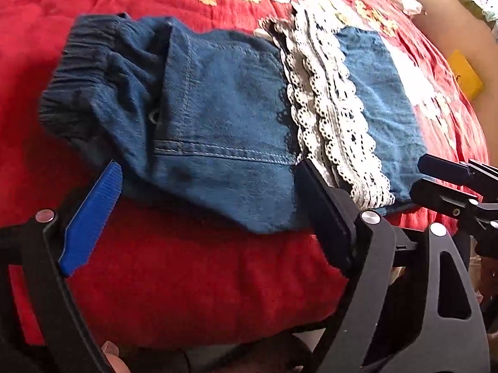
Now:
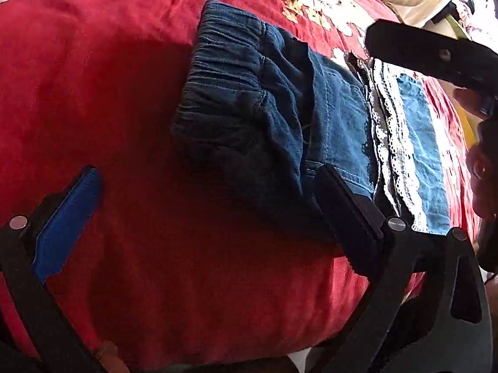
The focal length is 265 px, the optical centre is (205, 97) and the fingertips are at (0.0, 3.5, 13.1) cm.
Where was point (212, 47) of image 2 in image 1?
[68, 57]
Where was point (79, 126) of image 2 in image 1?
out of view
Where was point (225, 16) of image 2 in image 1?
[85, 26]
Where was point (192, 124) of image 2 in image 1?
[48, 123]
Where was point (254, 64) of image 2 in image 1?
[100, 62]
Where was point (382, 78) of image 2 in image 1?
[308, 37]
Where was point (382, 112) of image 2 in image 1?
[305, 73]
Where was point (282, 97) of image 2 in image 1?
[121, 86]
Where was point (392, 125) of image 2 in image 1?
[319, 84]
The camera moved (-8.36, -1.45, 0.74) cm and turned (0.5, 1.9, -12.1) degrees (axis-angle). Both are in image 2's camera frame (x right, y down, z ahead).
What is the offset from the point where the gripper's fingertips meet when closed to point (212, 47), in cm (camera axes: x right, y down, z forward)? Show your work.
In image 1: (68, 57)
Lens distortion: too large to triangulate
Depth ≈ 13.2 cm
Right of the camera = (x - centre x) · depth / focal length = (212 - 205) · 13.2 / 265 = 0.3 cm
Down from the camera = (y - centre y) · depth / focal length = (47 - 97) · 13.2 / 265 = -2.5 cm
Offset = (right, down, depth) - fingertips = (0.3, -2.5, 13.2) - (0.0, 3.5, 13.1) = (0.3, -6.0, 0.1) cm
Would the fingertips close on that exact spot? no
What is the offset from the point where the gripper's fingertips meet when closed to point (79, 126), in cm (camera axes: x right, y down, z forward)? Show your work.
In image 1: out of view, so can't triangulate
Depth ≈ 12.2 cm
Right of the camera ≈ -6.4 cm
Down from the camera ≈ 1.5 cm
Offset = (right, down, depth) - fingertips = (-6.4, 1.5, 12.2) - (0.0, 3.5, 13.1) = (-6.4, -2.0, -0.9) cm
Would the fingertips close on that exact spot? no
